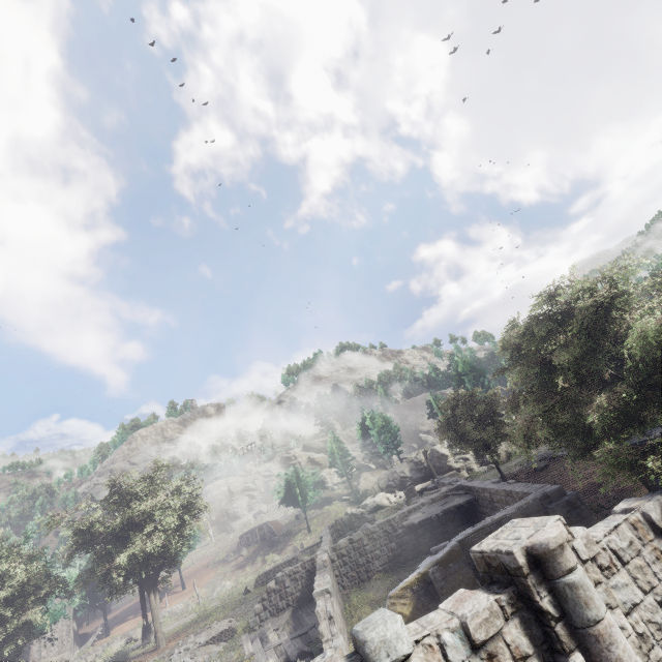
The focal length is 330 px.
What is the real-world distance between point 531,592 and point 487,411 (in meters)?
22.8

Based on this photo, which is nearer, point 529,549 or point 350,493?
point 529,549

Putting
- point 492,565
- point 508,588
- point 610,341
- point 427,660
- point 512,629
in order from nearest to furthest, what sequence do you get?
1. point 427,660
2. point 512,629
3. point 508,588
4. point 492,565
5. point 610,341

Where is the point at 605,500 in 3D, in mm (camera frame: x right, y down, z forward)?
(14286, 8798, 17219)

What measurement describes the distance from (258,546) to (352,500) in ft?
51.5

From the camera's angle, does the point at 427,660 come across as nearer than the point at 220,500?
Yes

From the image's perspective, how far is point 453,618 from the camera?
5035 mm

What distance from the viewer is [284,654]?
14797mm

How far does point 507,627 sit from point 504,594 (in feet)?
1.32

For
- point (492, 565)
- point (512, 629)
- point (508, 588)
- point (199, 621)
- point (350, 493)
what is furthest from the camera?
point (350, 493)

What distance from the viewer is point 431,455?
153ft

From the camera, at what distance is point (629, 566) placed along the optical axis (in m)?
5.88

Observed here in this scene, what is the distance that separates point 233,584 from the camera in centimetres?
3794

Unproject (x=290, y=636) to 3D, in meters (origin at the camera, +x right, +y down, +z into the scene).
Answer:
(-1.97, 14.75, 15.97)

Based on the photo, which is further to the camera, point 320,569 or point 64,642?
point 64,642

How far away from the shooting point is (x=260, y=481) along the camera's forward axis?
262 ft

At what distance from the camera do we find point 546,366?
11.4 meters

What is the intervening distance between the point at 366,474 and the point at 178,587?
1272 inches

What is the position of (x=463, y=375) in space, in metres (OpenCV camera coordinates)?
(23.17, 7.84, 57.69)

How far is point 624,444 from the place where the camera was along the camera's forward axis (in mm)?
7645

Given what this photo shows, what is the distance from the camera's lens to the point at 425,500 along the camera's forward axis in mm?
20656

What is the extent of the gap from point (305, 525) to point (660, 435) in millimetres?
50694

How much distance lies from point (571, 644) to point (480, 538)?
23.6ft
